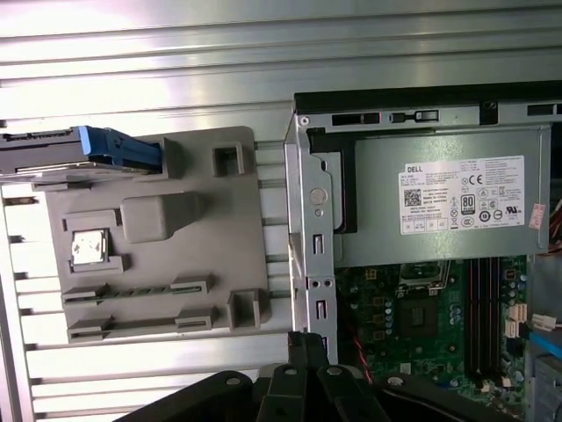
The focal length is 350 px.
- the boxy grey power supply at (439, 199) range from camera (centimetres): 20.8
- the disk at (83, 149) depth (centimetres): 19.5
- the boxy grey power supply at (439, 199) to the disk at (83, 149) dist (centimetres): 20.9
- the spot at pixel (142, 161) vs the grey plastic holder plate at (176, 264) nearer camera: spot at pixel (142, 161)
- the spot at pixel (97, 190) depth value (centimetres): 35.2
